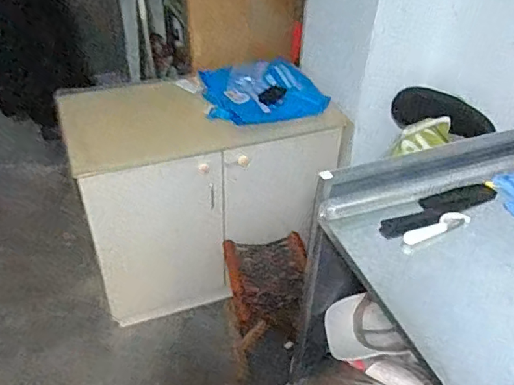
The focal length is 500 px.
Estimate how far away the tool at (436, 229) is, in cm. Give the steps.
Edge pixels: (402, 242), (466, 215)
Actual size parallel to the image plane ≈ 13.3 cm
Apparent size = sqrt((466 - 402)^2 + (242 - 215)^2) = 69 px
Depth = focal length * actual size / apparent size = 500 * 13.3 / 69 = 96.4 cm
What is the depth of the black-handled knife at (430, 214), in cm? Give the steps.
Edge pixels: (379, 230), (490, 187)
Actual size parallel to the image plane ≈ 23.9 cm
Apparent size = sqrt((490 - 379)^2 + (230 - 187)^2) = 119 px
Depth = focal length * actual size / apparent size = 500 * 23.9 / 119 = 100.4 cm
